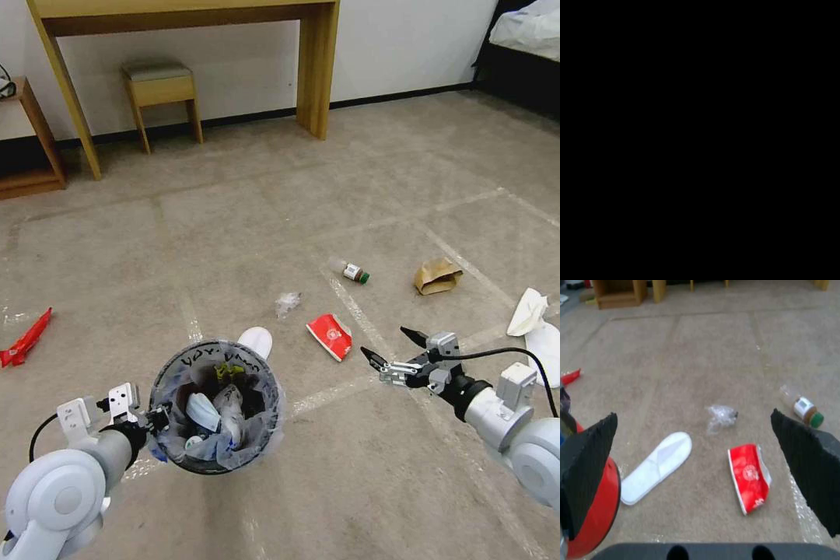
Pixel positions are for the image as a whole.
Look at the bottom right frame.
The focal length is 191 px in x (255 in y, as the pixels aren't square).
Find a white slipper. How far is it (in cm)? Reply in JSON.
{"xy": [658, 467], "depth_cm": 61.8}
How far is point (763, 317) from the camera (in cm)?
125.5
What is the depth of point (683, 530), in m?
0.499
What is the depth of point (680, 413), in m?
0.776
